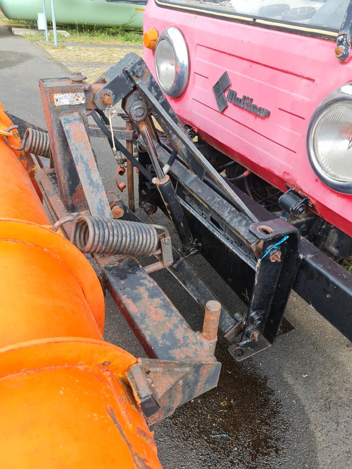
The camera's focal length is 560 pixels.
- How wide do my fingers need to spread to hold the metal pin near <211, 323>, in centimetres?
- Approximately 3.2 centimetres
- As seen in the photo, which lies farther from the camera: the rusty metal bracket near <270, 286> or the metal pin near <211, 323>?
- The rusty metal bracket
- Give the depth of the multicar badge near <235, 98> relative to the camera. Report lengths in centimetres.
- Approximately 157.8 centimetres
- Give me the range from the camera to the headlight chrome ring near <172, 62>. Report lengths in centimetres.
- Approximately 178.2 centimetres
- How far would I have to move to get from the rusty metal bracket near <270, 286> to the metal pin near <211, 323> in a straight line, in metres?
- Approximately 0.300 metres
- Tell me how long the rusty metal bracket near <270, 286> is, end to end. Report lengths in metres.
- Approximately 0.351 metres
